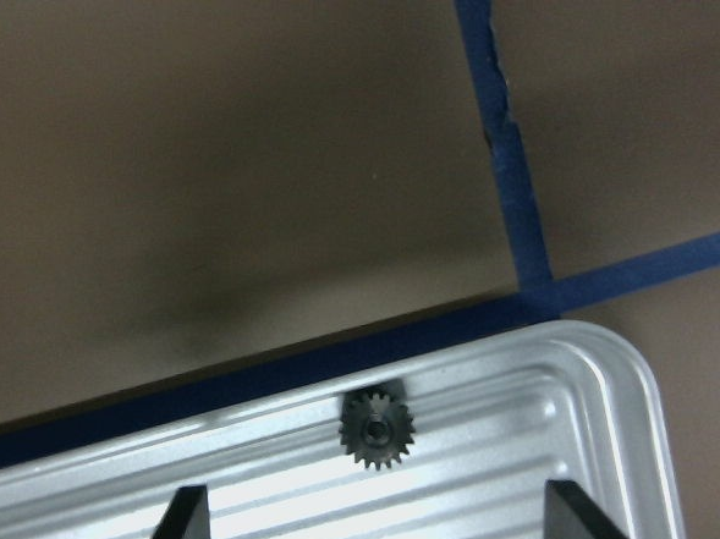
For the fingers to point straight at the small dark bearing gear located at x=375, y=430, how much horizontal and vertical travel is needed? (in inches) Answer in JSON. Count right and down as positive.

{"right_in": 0.0, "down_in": -0.7}

